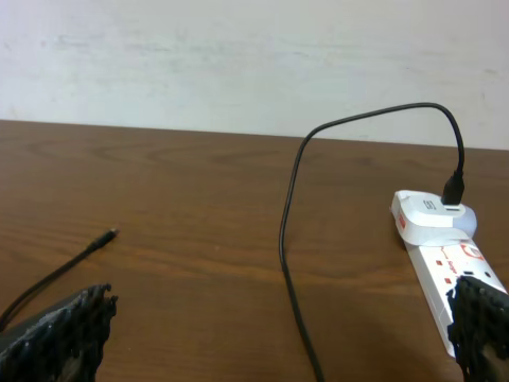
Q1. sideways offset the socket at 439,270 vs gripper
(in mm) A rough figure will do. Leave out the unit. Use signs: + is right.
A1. +150

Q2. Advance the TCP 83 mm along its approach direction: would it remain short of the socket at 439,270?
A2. Yes.

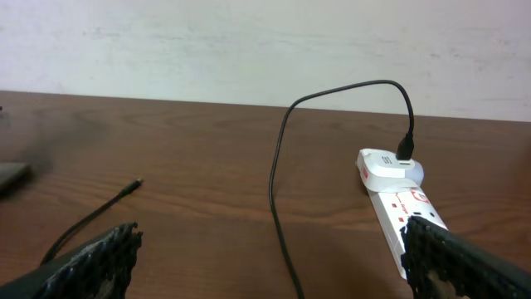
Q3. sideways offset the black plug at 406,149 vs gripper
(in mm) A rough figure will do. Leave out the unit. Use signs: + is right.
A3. +184

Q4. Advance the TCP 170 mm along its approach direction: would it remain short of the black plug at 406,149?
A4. Yes.

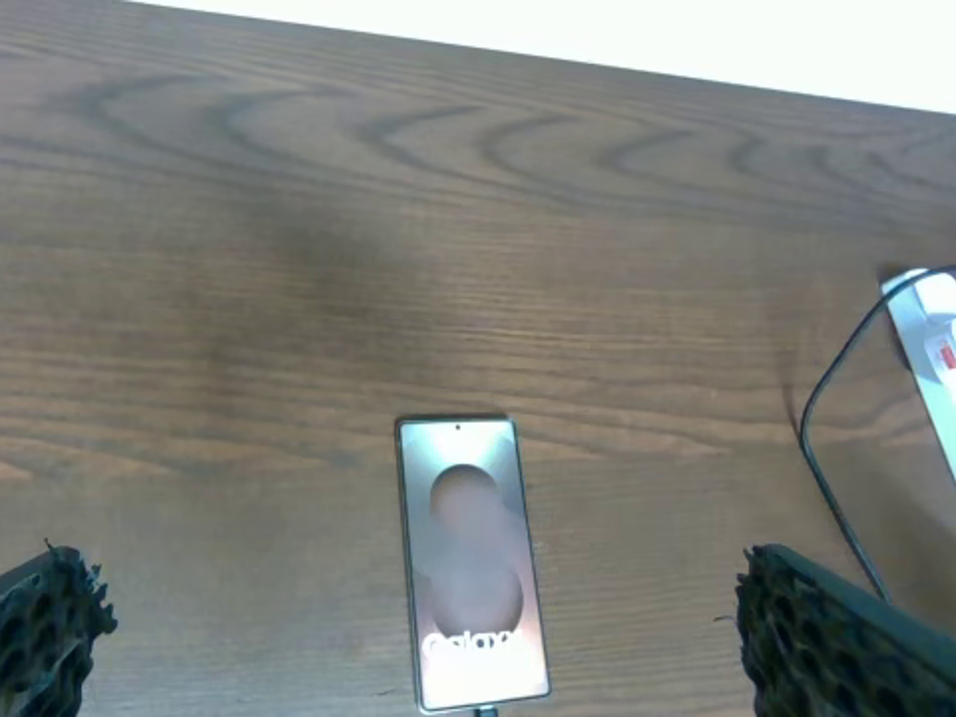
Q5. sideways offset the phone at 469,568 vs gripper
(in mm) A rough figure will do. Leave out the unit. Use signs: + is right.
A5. +38

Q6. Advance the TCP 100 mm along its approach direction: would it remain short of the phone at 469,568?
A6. Yes.

